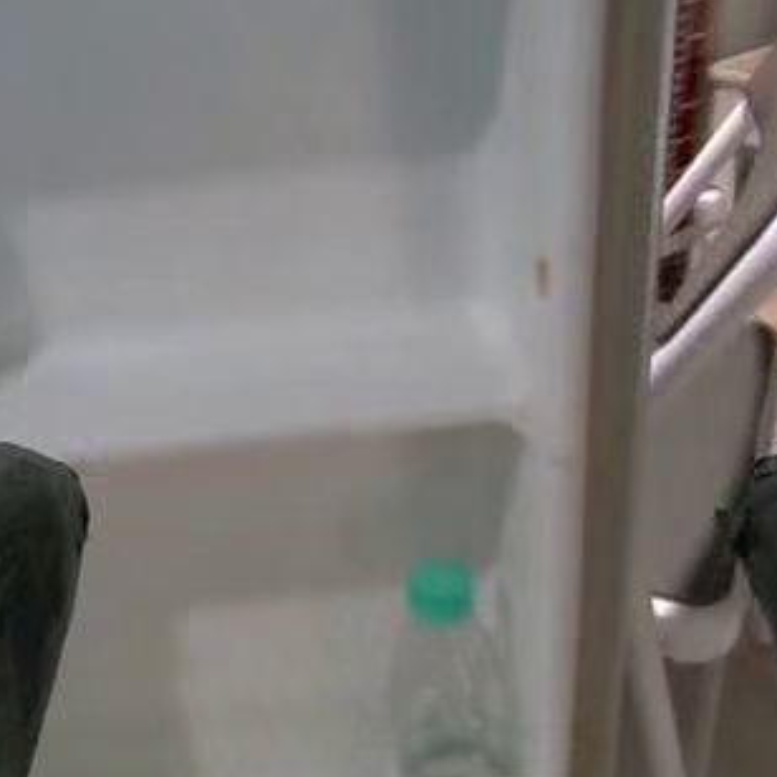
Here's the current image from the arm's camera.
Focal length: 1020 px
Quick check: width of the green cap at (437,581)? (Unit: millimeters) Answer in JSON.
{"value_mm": 32}
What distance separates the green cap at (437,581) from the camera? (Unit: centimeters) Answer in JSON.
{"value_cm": 49}
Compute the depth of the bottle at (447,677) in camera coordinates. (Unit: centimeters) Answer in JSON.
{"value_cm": 56}
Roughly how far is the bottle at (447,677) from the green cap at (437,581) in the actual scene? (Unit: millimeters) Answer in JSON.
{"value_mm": 95}
